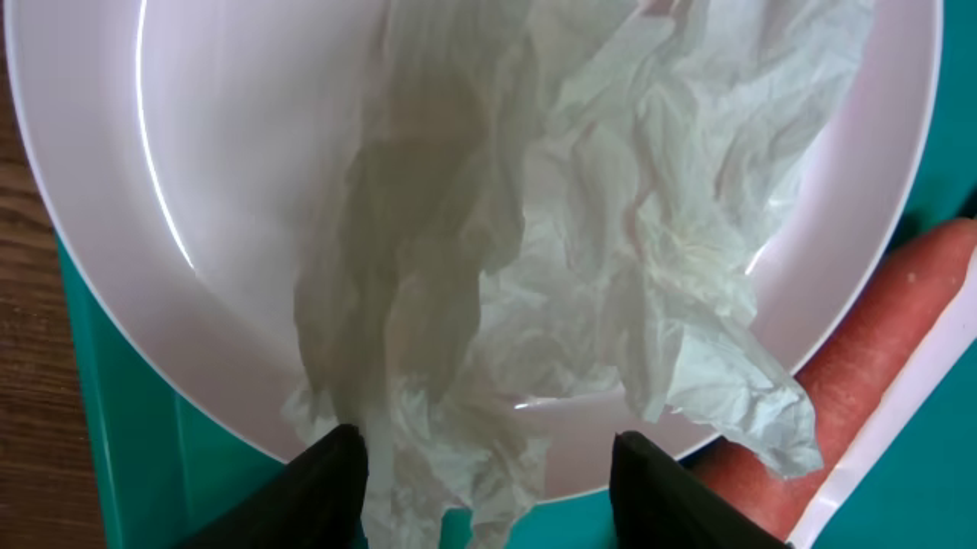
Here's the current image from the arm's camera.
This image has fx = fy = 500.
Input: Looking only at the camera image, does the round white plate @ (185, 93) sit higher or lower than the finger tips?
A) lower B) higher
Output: B)
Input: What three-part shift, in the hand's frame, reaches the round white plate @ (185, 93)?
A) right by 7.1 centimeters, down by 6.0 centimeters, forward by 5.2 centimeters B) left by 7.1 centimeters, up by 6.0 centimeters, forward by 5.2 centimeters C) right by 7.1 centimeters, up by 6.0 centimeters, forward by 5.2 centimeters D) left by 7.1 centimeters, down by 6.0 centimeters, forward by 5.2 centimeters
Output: B)
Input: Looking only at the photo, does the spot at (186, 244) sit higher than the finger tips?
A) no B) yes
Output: B)
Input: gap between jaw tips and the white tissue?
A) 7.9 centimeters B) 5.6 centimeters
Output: B)
